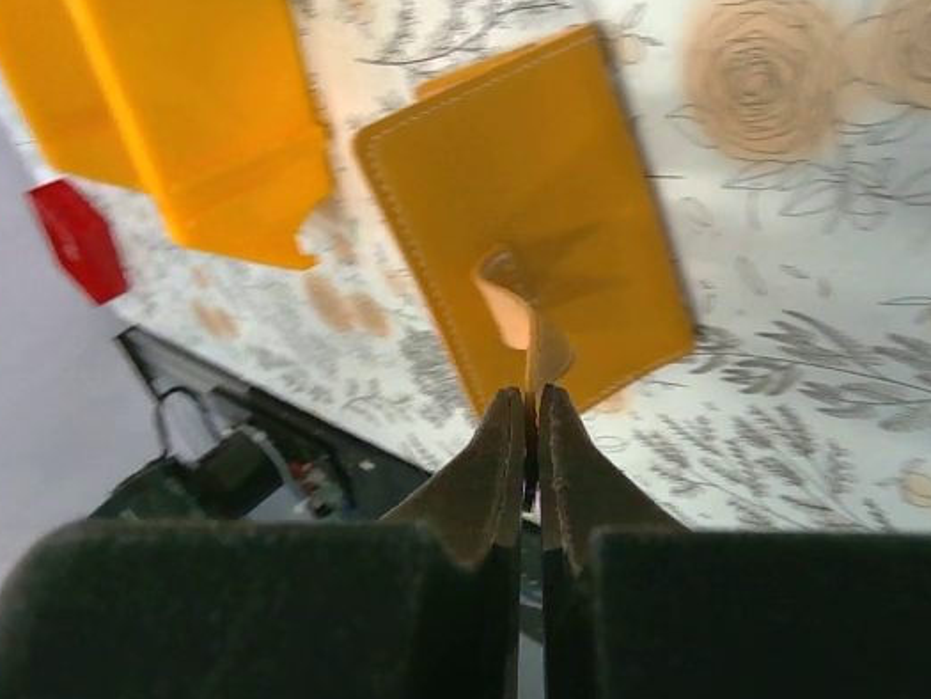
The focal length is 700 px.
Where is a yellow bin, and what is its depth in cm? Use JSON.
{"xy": [133, 9], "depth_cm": 22.2}
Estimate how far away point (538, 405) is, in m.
0.134
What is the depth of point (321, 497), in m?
0.587
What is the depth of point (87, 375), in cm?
76.1
